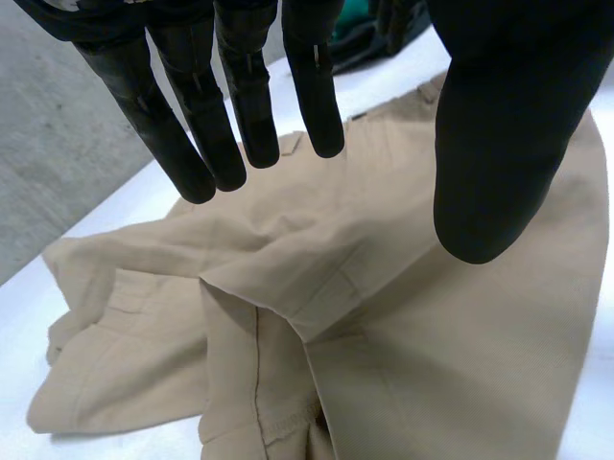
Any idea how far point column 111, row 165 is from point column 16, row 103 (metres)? About 0.170 metres.
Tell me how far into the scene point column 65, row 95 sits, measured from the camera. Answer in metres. About 0.656 metres.
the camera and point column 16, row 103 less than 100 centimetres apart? Yes.
